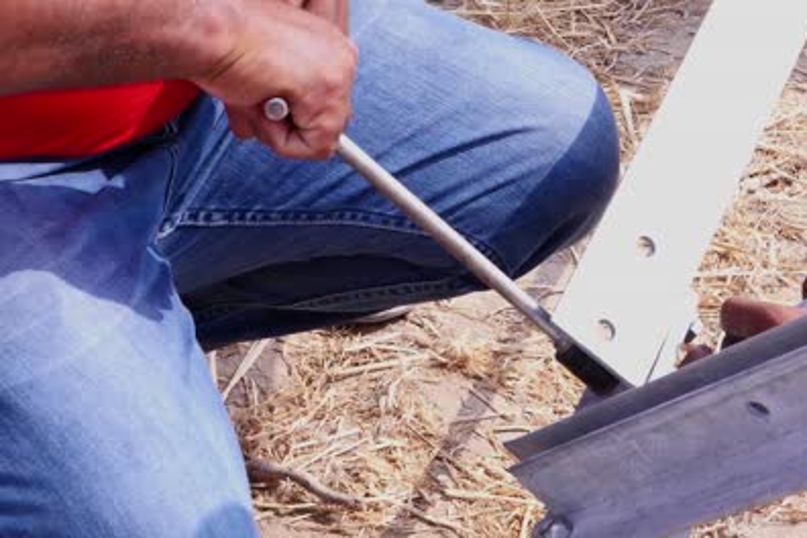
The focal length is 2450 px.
### What's the depth to the metal rod at pixel column 471, row 261? Give it in centimetres. No need to be exact.
211

